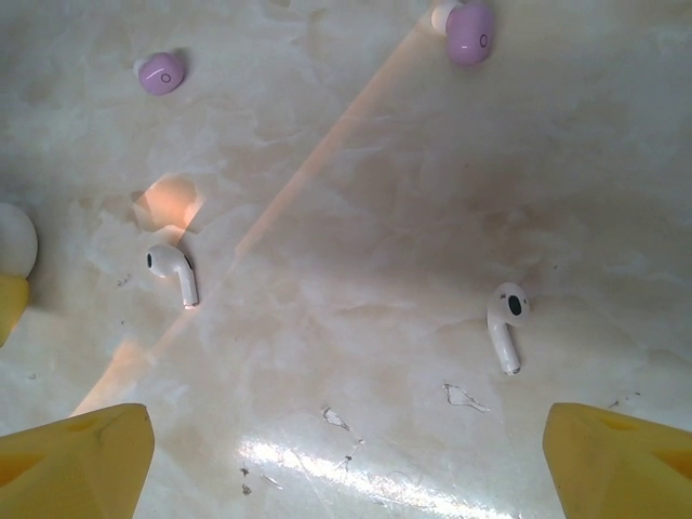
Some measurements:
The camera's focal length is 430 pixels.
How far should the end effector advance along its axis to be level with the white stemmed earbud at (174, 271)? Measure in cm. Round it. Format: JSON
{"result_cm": 11}
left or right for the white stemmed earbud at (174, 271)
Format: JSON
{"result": "left"}
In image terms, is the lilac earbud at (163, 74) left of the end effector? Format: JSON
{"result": true}
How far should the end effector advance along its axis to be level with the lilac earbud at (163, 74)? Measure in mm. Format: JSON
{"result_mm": 147}
